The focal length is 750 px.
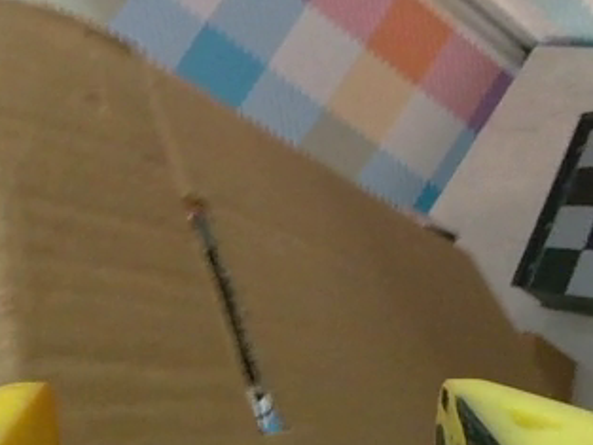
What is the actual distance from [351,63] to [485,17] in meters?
0.177

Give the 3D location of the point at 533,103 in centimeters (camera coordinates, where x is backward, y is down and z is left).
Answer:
(-84.8, -13.5, -26.4)

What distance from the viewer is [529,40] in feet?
3.024

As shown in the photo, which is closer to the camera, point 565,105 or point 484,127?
point 565,105

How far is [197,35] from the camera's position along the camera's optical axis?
81.7 cm

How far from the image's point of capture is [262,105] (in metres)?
0.863

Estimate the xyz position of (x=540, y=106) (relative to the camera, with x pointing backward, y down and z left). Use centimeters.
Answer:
(-83.5, -12.9, -26.8)

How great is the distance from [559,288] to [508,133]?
0.273 metres

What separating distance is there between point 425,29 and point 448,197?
209 millimetres

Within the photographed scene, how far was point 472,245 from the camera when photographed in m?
0.810

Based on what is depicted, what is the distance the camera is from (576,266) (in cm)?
62.6

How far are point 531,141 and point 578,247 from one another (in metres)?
0.215

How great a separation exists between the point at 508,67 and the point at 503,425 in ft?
3.060

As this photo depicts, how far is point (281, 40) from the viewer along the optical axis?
85.1 centimetres

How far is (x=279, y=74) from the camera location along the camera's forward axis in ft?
2.824

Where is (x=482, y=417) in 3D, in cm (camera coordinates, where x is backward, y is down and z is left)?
(-8.2, 2.0, -1.9)

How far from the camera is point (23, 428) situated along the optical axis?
81 mm

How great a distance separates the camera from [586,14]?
781 mm

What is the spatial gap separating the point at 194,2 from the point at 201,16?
1.7 cm
